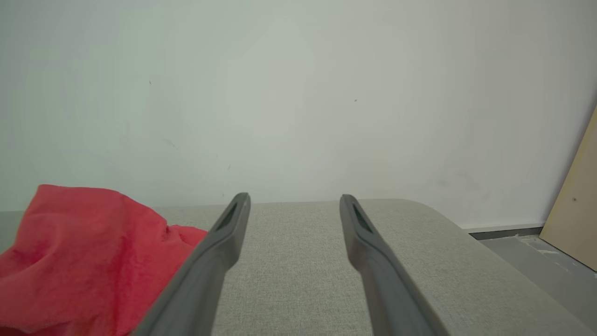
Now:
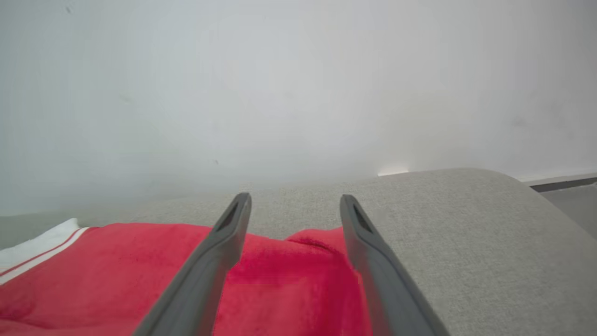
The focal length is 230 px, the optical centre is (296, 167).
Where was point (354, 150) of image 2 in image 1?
[325, 189]
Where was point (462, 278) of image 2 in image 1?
[380, 229]
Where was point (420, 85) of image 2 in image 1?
[367, 144]
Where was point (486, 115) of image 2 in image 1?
[414, 168]
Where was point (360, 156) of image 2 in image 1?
[330, 194]
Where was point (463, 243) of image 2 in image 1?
[384, 218]
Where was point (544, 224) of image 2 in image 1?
[436, 215]
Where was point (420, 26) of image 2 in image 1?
[363, 109]
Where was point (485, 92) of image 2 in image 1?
[410, 151]
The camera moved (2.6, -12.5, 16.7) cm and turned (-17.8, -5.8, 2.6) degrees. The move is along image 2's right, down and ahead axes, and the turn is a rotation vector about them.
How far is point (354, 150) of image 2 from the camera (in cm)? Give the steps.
Match in image 1: (325, 189)
Lens distortion: small
Without the rotation = (325, 189) rotated by (17.8, 5.8, -2.6) degrees = (349, 114)
Disparity in y = 114 - 150 = -36 px
Pixels from centre = 114 - 167 = -53 px
Depth = (focal length * move down - pixels from centre * move ahead) / disparity = (230 * (-12.5) - (-53) * 16.7) / (-36) = (-2875 - (-885.1)) / (-36) = -1989.9 / (-36) = 55.3 cm
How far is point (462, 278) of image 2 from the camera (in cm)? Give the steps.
Match in image 1: (380, 229)
Lens distortion: small
Without the rotation = (380, 229) rotated by (17.8, 5.8, -2.6) degrees = (406, 153)
Disparity in y = 153 - 278 = -125 px
Pixels from centre = 153 - 167 = -14 px
Depth = (focal length * move down - pixels from centre * move ahead) / disparity = (230 * (-12.5) - (-14) * 16.7) / (-125) = (-2875 - (-233.8)) / (-125) = -2641.2 / (-125) = 21.1 cm
